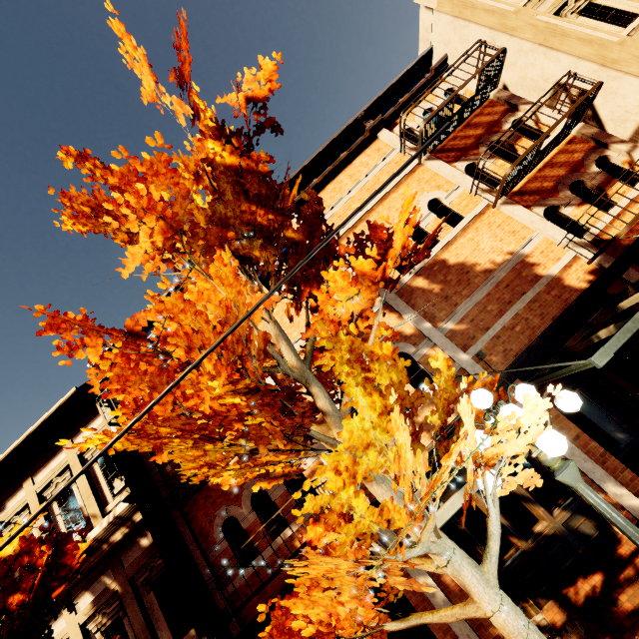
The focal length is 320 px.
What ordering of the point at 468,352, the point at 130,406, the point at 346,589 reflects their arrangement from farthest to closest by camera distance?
the point at 468,352
the point at 130,406
the point at 346,589

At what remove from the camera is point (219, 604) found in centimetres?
736

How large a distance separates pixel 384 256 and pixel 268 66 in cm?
350

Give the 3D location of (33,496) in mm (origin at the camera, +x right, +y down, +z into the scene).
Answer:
(-8408, 5209, 9391)

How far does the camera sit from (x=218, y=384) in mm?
2598

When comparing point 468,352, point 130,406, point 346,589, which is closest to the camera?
point 346,589

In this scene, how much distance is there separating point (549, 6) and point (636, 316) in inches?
400

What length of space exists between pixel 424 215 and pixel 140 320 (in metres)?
8.06

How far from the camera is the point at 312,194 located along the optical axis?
16.8 ft

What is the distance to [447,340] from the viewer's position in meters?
7.88

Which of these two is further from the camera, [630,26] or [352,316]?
[630,26]

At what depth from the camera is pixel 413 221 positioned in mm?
3680

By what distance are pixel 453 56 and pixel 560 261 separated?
925cm

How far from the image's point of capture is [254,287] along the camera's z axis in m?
4.85

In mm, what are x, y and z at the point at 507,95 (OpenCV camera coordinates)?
(5693, -6780, 9664)

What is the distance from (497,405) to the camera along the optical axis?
3441mm

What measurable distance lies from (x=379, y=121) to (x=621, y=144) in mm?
6551

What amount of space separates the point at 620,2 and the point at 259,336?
13701 mm

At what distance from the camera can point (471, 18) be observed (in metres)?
10.3

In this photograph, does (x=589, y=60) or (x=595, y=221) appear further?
(x=589, y=60)

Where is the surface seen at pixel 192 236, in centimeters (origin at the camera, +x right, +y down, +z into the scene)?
(-132, -86, 330)

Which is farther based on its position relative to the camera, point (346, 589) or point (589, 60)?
point (589, 60)

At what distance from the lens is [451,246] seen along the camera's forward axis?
879 centimetres
